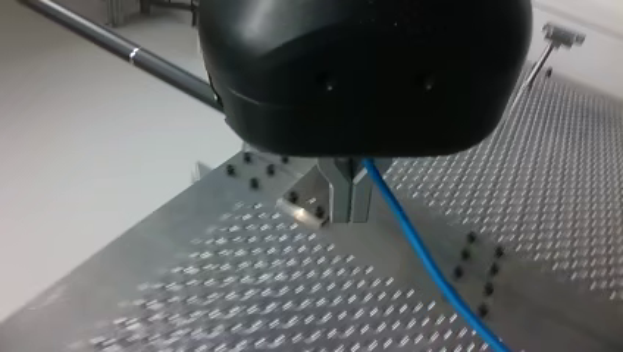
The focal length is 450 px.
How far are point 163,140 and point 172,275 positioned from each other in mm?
1302

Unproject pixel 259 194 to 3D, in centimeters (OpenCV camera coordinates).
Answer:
(-5.6, 0.4, 44.1)

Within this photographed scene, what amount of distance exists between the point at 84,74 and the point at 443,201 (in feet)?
5.505

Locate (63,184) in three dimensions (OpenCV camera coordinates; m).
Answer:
(-0.726, -0.017, 1.290)

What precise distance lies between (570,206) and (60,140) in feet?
4.722

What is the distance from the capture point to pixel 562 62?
1.341 metres

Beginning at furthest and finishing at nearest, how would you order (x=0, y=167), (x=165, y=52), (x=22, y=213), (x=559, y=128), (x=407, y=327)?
1. (x=165, y=52)
2. (x=0, y=167)
3. (x=22, y=213)
4. (x=559, y=128)
5. (x=407, y=327)

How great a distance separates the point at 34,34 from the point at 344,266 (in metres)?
2.025

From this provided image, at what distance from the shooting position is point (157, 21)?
2184mm

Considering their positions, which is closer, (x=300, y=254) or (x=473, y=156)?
(x=300, y=254)

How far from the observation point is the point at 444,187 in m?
0.527

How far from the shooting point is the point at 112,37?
0.651 meters

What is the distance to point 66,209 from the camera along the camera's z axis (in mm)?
1223

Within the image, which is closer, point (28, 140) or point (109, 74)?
point (28, 140)

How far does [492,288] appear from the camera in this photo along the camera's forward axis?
1.374 ft

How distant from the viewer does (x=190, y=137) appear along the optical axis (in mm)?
1601

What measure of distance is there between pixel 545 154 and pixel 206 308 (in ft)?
1.781

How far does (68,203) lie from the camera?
1240mm

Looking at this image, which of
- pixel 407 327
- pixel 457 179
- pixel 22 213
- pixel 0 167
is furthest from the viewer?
pixel 0 167

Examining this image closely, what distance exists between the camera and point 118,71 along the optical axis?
5.928ft

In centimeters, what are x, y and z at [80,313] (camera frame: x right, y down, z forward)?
(-16.2, 8.5, 30.7)

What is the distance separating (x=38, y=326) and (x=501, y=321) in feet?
1.177

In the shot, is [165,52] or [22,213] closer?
[22,213]
